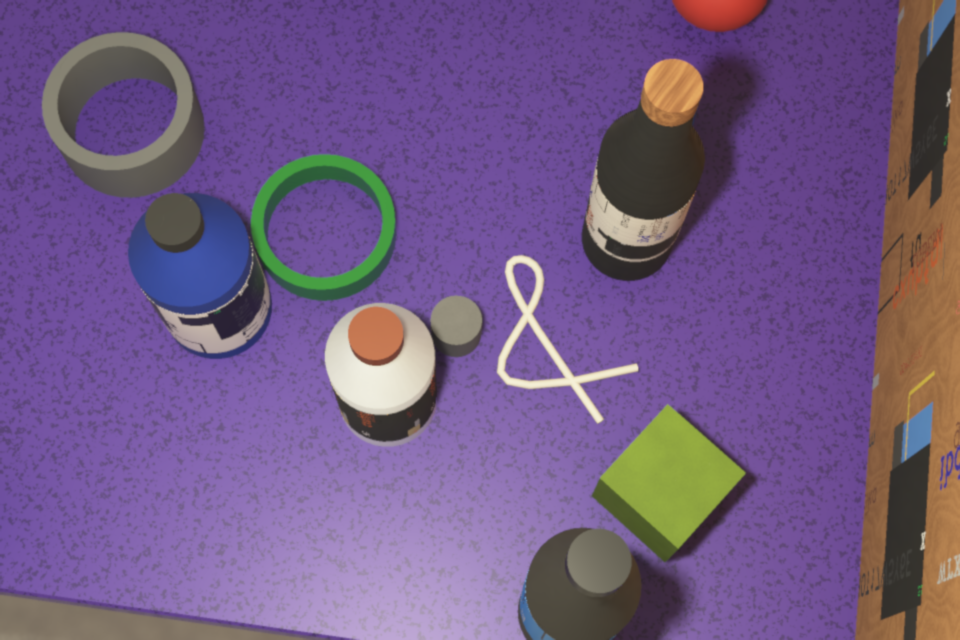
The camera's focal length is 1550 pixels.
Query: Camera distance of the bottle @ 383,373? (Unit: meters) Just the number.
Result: 0.851
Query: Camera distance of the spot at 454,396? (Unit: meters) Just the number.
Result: 0.979
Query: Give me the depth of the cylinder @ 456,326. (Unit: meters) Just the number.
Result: 0.961
